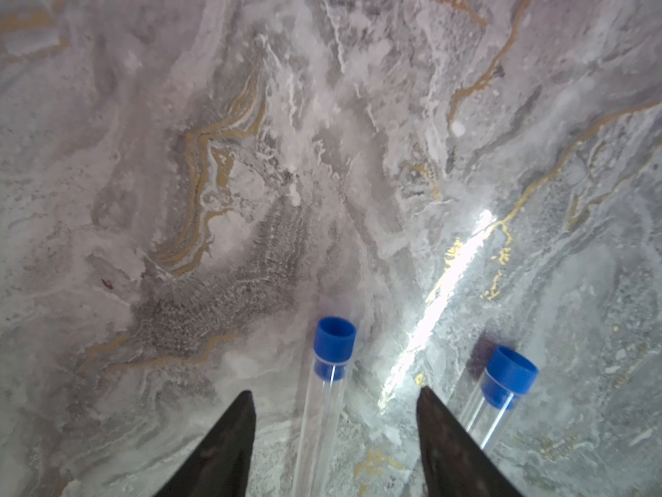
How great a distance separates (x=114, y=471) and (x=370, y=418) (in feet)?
0.414

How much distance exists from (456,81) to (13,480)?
0.850 feet

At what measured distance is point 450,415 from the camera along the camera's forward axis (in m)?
0.079

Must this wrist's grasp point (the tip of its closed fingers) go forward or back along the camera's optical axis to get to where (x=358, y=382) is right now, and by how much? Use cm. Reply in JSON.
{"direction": "forward", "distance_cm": 2.7}

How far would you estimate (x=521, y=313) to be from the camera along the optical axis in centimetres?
11.3

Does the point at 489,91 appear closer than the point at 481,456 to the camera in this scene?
No

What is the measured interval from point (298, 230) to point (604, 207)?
11.7 centimetres

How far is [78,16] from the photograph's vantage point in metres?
0.094

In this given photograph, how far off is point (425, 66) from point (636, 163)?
85 millimetres

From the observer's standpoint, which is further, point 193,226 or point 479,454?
point 193,226

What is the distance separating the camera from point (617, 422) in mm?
124

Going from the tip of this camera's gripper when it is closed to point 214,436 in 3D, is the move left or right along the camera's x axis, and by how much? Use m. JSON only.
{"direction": "left", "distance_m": 0.033}

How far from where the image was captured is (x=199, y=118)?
100 mm

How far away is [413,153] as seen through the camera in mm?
101

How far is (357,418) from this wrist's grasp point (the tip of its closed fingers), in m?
0.040

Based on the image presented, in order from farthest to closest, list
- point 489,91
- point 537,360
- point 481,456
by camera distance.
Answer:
point 537,360, point 489,91, point 481,456

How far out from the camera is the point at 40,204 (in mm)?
109

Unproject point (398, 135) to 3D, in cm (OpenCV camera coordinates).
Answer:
(2.4, -3.8, 9.9)

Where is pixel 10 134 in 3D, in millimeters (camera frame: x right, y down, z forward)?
(-117, -39, 104)

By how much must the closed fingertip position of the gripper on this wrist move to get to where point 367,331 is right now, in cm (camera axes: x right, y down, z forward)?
(1.3, -1.6, 2.1)

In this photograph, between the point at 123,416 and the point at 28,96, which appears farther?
the point at 123,416

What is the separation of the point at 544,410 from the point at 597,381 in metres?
0.025

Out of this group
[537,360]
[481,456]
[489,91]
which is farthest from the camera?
[537,360]

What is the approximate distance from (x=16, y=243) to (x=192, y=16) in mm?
108

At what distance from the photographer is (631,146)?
0.321 feet

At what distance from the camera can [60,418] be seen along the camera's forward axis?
0.131 metres

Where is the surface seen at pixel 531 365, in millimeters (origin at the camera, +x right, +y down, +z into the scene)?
(79, 43, 108)
